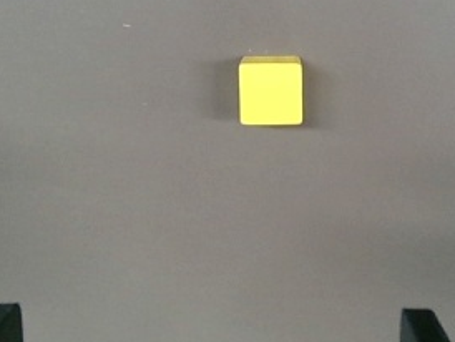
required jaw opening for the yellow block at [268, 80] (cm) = 5
